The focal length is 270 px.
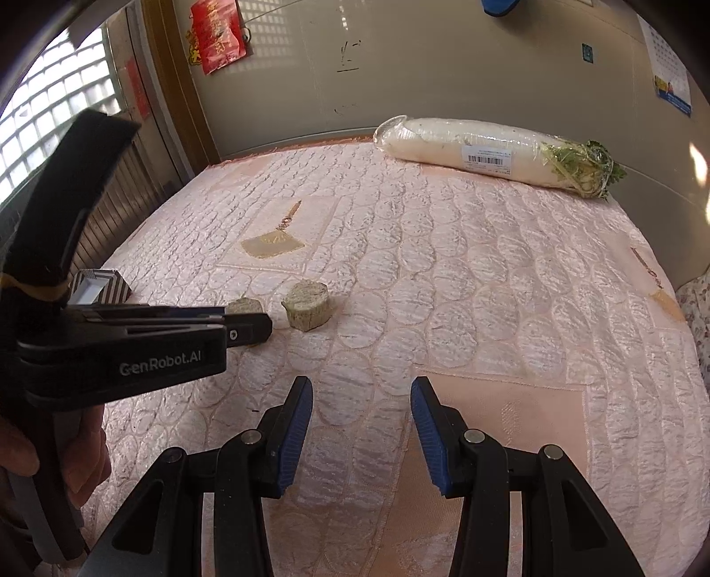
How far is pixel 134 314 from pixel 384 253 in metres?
0.182

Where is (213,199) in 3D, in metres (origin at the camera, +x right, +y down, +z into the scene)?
(-0.236, -0.193, 0.379)

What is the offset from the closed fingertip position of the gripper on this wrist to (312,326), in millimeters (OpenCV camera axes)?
(-29, -30, 43)

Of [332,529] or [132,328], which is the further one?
[332,529]

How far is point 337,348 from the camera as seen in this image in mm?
162

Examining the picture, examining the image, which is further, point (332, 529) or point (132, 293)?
point (132, 293)

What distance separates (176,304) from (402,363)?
21.2 centimetres

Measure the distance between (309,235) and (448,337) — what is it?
0.527 feet

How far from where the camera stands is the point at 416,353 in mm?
151

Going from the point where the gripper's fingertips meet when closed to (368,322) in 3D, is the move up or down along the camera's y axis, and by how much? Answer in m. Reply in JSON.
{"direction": "up", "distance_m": 0.032}

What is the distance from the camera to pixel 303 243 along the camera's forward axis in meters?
0.240

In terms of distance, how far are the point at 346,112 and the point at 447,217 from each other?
1.646 ft

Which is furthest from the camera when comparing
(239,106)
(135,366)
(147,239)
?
(239,106)

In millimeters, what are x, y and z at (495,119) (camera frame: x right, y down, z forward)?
(306, -434, 431)

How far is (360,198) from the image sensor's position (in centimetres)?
27.9

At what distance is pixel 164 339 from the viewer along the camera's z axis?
0.230ft

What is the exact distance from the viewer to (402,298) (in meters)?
0.179

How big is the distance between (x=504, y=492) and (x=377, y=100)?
68.7 centimetres

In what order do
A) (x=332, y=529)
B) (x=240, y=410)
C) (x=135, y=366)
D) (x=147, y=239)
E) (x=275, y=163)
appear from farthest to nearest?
(x=275, y=163)
(x=147, y=239)
(x=240, y=410)
(x=332, y=529)
(x=135, y=366)

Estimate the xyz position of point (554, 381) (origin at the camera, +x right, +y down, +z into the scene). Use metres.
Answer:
(0.111, 0.036, 0.120)

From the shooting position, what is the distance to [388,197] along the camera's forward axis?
27.2cm

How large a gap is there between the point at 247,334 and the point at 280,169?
363 mm

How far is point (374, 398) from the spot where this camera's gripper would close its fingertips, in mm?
14

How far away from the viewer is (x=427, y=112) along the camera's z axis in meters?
0.475

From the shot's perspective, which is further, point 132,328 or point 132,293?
point 132,293

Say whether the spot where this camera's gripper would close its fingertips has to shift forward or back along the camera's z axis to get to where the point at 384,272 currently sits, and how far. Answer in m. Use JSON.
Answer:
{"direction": "forward", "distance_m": 0.068}

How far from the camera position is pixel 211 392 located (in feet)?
0.503
